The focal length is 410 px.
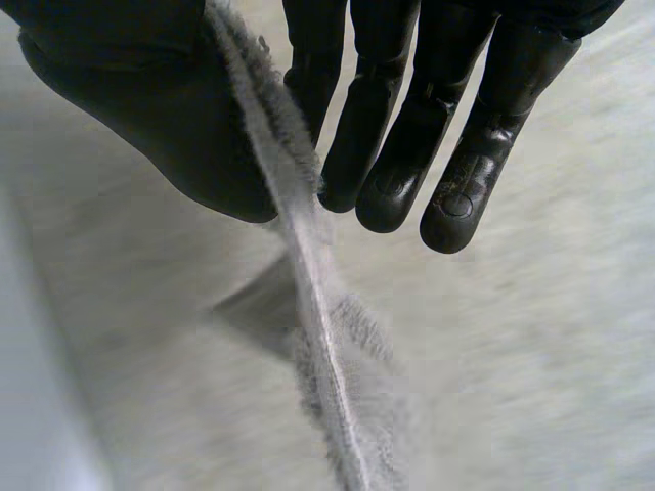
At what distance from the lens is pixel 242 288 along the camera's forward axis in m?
0.556

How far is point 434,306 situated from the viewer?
55.1 centimetres

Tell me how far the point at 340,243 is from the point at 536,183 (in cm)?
29.5

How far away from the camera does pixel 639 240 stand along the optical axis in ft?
1.843

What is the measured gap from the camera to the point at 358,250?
563mm

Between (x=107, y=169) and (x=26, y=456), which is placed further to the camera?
(x=107, y=169)

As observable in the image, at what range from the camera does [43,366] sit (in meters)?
0.505

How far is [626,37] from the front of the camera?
60.6cm

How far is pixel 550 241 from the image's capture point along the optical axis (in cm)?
56.3

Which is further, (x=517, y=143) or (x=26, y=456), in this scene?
(x=517, y=143)

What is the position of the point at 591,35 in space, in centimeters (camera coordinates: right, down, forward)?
(40.6, -31.5, 60.7)

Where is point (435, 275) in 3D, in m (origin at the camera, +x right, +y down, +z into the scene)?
(0.154, 0.046, 0.557)

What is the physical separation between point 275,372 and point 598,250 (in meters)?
0.478

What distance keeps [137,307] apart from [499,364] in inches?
19.63

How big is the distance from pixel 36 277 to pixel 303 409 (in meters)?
0.412

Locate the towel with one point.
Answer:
(308, 267)

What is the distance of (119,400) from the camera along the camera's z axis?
534 millimetres
